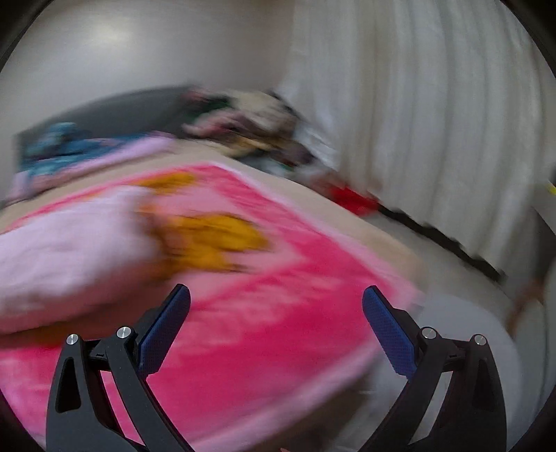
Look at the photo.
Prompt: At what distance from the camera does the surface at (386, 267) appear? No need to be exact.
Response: 32 centimetres.

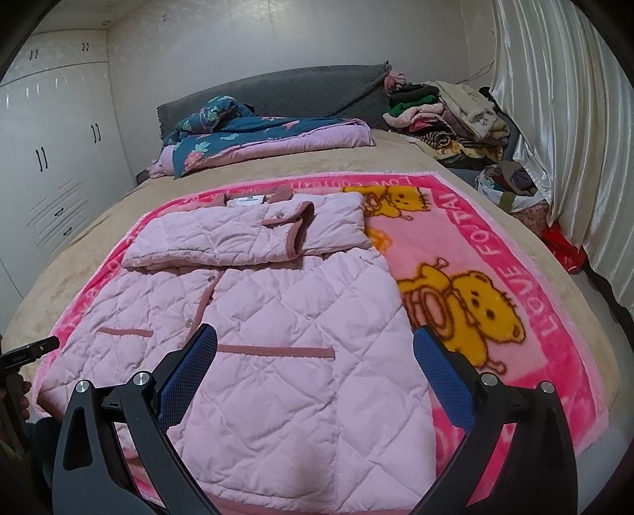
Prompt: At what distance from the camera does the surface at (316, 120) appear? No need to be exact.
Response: 130 centimetres.

